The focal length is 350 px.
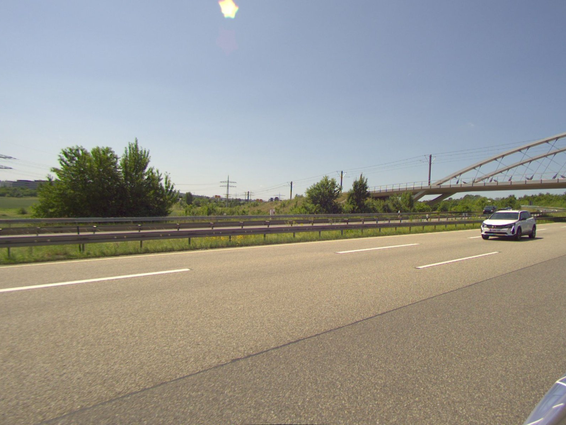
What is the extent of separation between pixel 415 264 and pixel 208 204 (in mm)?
29437

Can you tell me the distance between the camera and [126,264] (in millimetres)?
10408

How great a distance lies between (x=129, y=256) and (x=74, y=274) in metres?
3.48

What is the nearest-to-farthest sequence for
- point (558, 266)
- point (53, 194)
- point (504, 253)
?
point (558, 266) < point (504, 253) < point (53, 194)

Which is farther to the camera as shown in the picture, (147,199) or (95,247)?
(147,199)

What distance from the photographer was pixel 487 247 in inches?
578

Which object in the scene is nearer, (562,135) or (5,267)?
(5,267)

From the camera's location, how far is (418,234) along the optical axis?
2331 cm

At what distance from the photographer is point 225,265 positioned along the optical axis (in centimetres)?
985

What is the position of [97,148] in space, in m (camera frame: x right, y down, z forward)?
(-15.53, -5.19, 29.49)

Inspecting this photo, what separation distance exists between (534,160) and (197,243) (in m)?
72.8

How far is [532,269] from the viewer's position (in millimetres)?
9001

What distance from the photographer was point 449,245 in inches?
623

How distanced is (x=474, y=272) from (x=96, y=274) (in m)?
9.18

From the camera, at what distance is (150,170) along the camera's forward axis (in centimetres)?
3222

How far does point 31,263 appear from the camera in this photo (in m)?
10.6

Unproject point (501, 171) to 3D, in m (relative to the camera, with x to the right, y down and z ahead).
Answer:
(44.52, -8.03, 71.12)

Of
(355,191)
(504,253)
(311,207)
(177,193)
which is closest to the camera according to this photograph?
(504,253)

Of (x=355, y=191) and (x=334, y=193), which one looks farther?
(x=355, y=191)

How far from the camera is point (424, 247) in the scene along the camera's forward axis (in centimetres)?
1473

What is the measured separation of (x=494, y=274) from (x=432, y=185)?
69.4 m

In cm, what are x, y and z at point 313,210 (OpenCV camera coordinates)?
(398, -21, 4582)

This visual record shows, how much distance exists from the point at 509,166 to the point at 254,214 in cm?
5822
